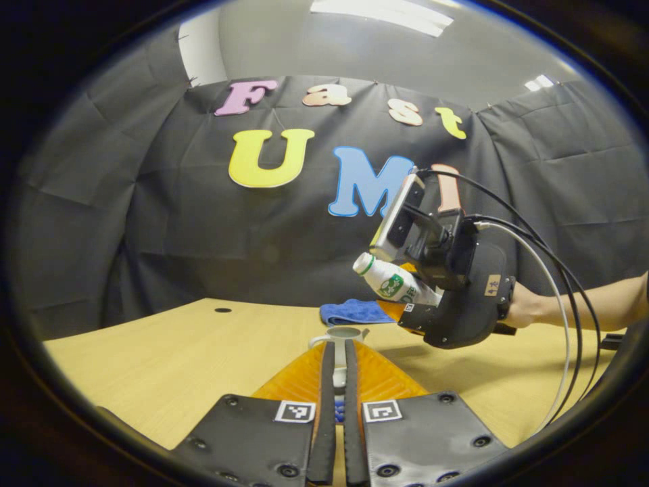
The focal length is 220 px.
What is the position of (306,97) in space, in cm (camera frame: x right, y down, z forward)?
(-10.8, -82.8, 85.3)

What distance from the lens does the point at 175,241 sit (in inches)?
29.85

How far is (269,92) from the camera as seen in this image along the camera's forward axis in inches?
33.17

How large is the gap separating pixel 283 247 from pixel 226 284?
0.285m

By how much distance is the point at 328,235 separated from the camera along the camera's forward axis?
2.656 ft

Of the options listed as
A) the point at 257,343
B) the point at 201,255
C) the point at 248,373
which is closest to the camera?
the point at 248,373

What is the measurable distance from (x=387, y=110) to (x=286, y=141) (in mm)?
539

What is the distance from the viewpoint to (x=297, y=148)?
822 mm

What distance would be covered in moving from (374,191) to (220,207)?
0.620 metres

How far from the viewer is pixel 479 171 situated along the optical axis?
2.834ft

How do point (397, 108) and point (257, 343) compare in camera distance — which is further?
point (397, 108)

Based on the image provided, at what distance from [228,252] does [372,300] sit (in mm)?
595

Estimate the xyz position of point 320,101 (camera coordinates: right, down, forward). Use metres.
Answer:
(-0.035, -0.797, 0.855)

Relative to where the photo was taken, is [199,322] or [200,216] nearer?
[199,322]

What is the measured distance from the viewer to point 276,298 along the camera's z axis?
789mm

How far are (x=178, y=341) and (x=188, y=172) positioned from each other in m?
0.794

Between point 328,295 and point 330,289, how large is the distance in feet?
0.091

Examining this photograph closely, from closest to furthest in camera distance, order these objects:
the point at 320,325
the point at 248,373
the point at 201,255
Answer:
the point at 248,373 < the point at 320,325 < the point at 201,255

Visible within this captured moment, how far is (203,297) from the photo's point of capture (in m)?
0.772

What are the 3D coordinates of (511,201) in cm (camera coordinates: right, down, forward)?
(88.7, -23.8, 73.2)

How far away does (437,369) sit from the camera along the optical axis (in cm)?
27.0

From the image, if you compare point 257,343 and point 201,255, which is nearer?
point 257,343

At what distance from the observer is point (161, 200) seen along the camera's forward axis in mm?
757
